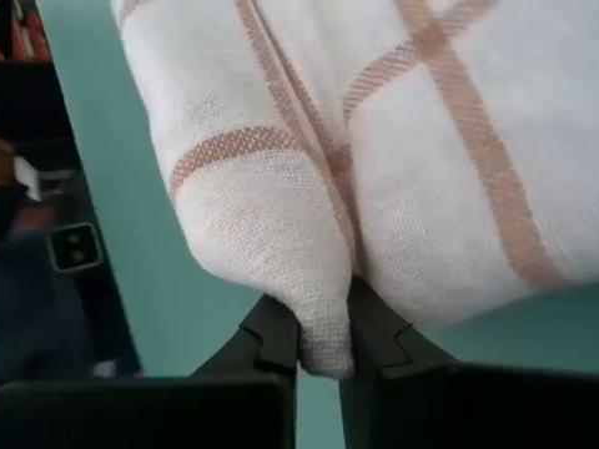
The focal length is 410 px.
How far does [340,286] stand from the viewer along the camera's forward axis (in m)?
0.090

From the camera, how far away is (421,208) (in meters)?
0.099

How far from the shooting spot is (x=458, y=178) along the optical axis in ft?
0.314

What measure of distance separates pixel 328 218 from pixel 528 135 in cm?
4.6

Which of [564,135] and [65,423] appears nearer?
[65,423]

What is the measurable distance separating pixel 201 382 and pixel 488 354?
0.111 m

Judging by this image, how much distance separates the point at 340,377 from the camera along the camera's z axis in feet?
0.267

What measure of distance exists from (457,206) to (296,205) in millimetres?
37

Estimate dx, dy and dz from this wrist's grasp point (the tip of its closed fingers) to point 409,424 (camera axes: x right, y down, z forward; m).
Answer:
(0.014, 0.008, -0.054)

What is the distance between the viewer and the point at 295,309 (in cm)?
8.5

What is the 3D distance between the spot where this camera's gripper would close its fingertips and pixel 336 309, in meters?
0.027

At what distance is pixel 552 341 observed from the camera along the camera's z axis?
109 mm

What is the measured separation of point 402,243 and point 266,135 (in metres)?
0.043

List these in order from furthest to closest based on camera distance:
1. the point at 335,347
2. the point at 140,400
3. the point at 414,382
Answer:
1. the point at 335,347
2. the point at 414,382
3. the point at 140,400

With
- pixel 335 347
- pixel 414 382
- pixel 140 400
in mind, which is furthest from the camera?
pixel 335 347

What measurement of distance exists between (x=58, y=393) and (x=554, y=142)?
0.095 m

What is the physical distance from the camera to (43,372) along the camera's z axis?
1.267 feet

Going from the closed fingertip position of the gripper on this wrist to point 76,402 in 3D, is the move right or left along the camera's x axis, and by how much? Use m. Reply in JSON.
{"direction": "left", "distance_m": 0.020}

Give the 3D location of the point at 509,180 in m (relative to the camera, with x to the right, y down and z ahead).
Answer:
(0.045, -0.010, 0.091)

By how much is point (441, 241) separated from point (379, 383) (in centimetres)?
4.5

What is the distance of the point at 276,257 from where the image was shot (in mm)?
89

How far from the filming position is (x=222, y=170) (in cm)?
9.7

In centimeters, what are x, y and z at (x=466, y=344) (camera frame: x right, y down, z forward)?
(5.0, 3.7, 12.6)

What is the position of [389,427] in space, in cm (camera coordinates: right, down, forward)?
(1.3, 3.1, 6.2)

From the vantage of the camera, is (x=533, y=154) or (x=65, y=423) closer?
(x=65, y=423)
